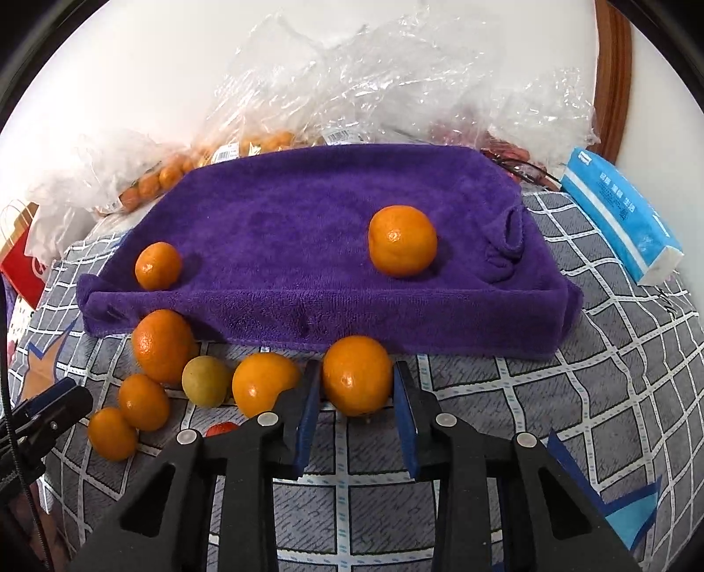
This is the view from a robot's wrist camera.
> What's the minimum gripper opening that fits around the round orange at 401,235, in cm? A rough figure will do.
4 cm wide.
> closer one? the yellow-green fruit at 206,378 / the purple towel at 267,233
Closer: the yellow-green fruit
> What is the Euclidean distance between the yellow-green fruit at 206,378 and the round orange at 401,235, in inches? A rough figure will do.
roughly 5 in
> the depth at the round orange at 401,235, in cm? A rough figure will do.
It's roughly 14 cm from the lens.
